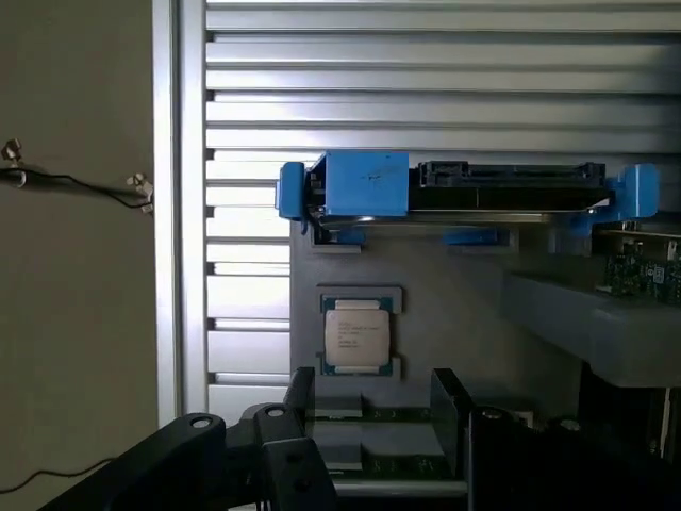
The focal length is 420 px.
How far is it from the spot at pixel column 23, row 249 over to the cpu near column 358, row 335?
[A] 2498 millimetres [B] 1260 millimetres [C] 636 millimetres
[B]
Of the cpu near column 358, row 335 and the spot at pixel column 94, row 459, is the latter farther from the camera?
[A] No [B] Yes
[B]
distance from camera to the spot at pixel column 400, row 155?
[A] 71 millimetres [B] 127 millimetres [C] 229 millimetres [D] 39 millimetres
[B]
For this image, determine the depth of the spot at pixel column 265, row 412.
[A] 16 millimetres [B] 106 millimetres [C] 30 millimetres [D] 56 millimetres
[B]
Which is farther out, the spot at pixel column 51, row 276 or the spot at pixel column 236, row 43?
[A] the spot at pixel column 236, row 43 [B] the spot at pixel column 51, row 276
[B]
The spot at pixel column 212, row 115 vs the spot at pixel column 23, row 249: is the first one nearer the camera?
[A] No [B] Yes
[B]
